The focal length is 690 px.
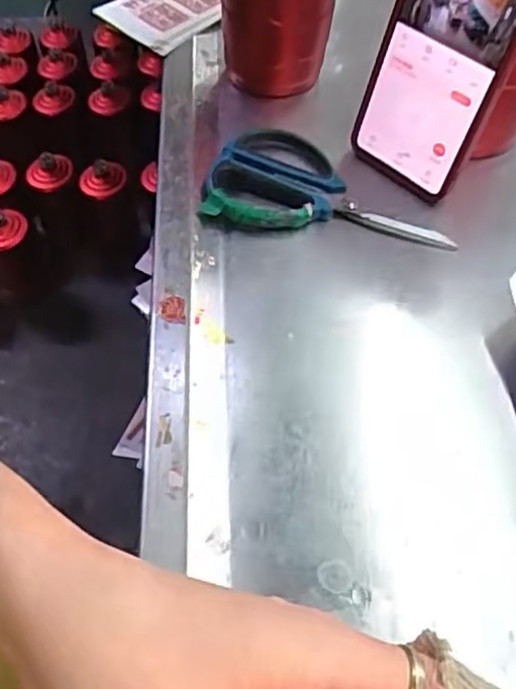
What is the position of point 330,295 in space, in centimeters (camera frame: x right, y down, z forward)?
(4.4, -3.1, 43.1)

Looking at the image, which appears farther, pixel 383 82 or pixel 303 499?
pixel 383 82

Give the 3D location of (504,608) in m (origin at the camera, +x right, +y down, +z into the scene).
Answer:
(0.113, 0.121, 0.338)

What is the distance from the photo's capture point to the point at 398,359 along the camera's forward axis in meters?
0.40

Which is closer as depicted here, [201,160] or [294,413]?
[294,413]

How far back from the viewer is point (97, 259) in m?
1.13

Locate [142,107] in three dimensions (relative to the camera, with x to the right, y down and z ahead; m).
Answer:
(-0.197, -0.408, 1.165)

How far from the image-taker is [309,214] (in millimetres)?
456

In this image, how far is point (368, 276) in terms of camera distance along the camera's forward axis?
438 millimetres

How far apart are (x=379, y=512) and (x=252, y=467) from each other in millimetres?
67

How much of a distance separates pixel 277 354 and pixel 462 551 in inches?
5.51

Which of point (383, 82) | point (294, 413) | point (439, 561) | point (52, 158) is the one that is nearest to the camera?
point (439, 561)

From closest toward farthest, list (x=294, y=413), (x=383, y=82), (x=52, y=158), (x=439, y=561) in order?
1. (x=439, y=561)
2. (x=294, y=413)
3. (x=383, y=82)
4. (x=52, y=158)

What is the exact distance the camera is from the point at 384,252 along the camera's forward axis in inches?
17.68

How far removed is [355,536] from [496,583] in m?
0.07

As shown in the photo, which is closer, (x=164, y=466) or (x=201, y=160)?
(x=164, y=466)

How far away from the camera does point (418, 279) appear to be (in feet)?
1.41

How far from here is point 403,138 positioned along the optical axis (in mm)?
470

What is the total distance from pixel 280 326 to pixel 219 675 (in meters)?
0.25

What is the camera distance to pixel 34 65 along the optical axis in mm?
1267

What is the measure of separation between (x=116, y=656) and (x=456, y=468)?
0.787 ft

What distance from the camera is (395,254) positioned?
446 millimetres

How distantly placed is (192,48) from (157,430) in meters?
0.35
